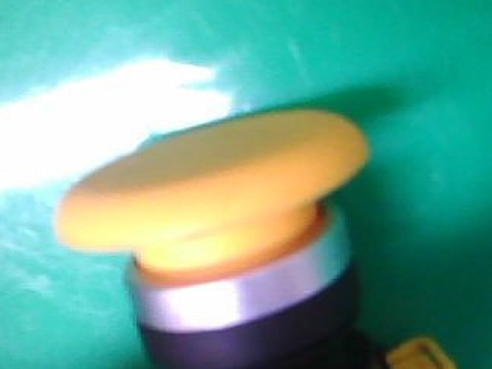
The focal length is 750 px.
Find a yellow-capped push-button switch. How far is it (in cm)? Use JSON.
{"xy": [213, 201], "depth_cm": 8.7}
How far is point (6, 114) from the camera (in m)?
0.113
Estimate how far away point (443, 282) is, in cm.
12.0
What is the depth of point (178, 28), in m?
0.110
